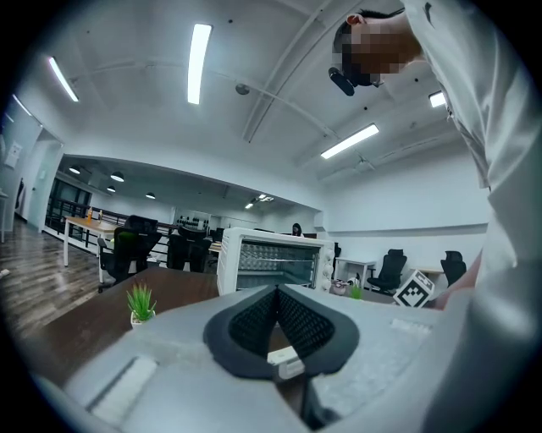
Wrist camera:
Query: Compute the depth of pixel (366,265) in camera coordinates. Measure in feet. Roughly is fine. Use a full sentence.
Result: The z-distance from the camera to pixel (366,265) is 7 ft.
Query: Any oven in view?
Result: yes
